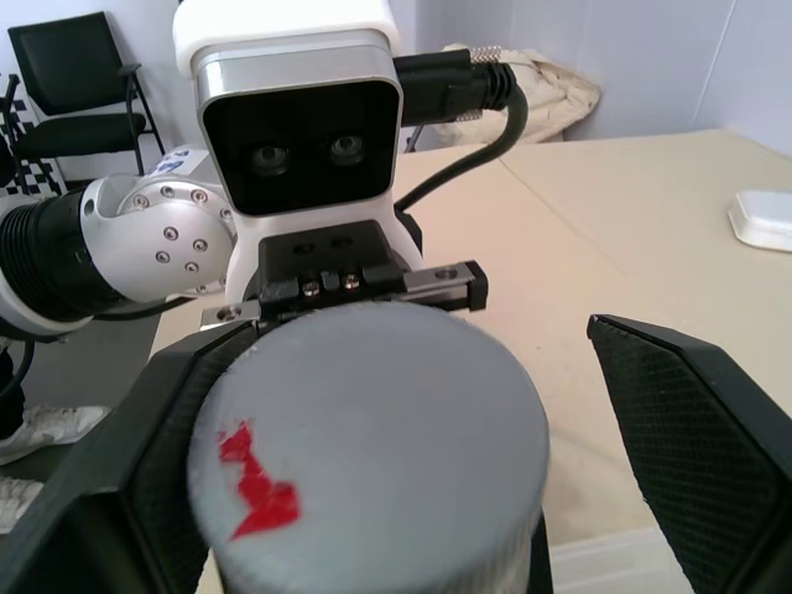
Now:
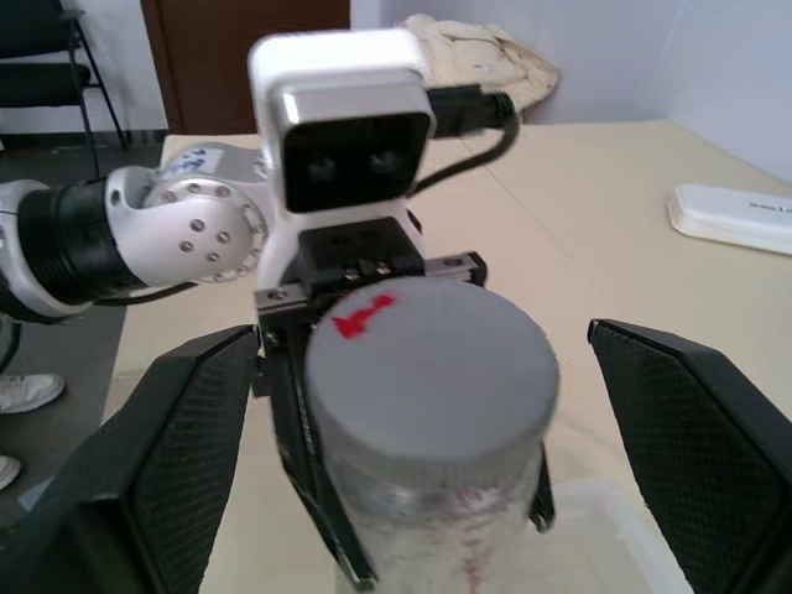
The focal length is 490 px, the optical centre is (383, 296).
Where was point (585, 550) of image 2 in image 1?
out of view
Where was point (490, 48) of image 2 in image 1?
[527, 72]
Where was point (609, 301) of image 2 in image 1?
[666, 320]
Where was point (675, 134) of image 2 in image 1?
[731, 142]
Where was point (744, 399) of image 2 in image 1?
on the gripper
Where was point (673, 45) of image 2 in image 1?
[724, 49]
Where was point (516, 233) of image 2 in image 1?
[557, 249]
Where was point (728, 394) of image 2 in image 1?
on the gripper
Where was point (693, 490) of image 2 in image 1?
on the gripper
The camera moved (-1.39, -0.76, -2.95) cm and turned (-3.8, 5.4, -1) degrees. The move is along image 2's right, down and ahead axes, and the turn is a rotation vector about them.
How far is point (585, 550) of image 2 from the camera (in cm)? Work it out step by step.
In image 1: out of view, so can't triangulate
Estimated depth ≈ 25.0 cm
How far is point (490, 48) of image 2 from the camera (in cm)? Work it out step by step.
In image 1: (527, 72)
Lens distortion: small
Without the rotation = (527, 72) rotated by (3.8, -5.4, 1) degrees = (486, 40)
Shift in y = 40 - 48 = -8 px, too small to triangulate
Estimated depth ≈ 112.9 cm
